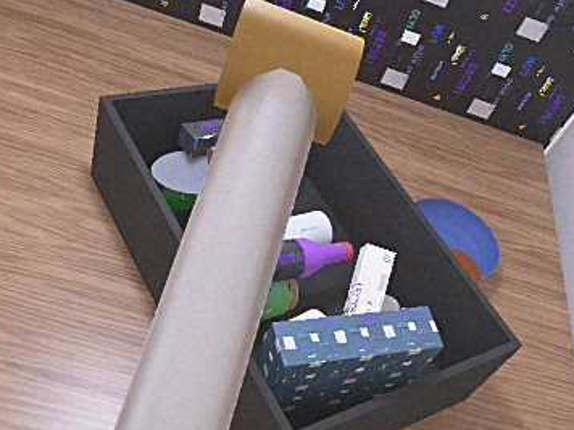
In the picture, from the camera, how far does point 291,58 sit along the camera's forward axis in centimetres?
35.5

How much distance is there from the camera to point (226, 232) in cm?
30.7

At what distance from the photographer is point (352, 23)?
5.008 ft

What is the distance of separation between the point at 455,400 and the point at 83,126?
2.582ft

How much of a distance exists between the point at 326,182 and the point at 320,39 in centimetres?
95.2

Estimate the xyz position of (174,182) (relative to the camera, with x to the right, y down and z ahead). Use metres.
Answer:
(-0.175, -0.050, 1.120)

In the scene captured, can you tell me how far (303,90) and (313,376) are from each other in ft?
1.83

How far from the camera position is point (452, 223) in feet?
4.48

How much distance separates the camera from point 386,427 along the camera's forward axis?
0.98m

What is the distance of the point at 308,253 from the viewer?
3.425 ft

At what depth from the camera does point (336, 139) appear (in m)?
1.26

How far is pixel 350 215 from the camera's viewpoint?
1.27 metres

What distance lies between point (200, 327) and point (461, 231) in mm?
1139

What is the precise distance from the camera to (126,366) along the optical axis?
0.99 meters

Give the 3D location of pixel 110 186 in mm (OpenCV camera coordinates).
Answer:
(-278, -45, 1131)

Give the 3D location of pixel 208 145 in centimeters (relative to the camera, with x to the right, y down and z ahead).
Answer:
(-12.6, -11.1, 116.2)
